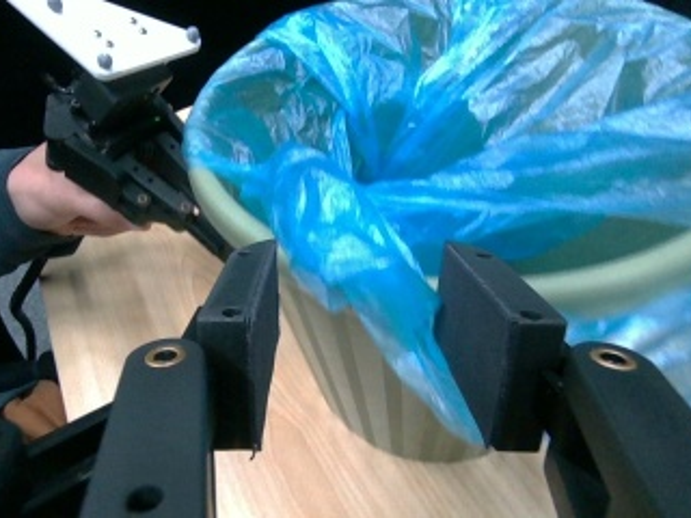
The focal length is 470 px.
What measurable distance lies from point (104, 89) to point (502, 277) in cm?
21.7

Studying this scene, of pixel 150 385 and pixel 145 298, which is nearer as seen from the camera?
pixel 150 385

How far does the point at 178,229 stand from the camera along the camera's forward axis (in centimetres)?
25.8

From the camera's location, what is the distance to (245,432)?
76mm

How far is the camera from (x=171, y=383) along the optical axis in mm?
61

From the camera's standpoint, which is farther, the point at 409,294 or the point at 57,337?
the point at 57,337

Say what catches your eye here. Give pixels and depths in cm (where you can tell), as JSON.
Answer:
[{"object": "bag", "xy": [342, 249]}, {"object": "bin", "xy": [363, 374], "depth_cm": 21.1}]

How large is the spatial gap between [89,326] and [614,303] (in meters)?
0.38

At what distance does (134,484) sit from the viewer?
46mm

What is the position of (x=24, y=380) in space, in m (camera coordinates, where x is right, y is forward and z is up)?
(-0.329, 0.457, -0.125)

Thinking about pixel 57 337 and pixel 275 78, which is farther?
pixel 57 337

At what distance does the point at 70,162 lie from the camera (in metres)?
0.24

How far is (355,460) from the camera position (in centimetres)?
28.9

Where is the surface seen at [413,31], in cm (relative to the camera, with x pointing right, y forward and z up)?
(3.5, 24.8, 11.9)

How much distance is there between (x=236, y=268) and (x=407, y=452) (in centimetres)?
22.7

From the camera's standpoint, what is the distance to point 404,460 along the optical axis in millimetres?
287

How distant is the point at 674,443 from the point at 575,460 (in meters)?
0.02

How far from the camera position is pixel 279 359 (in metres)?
0.34
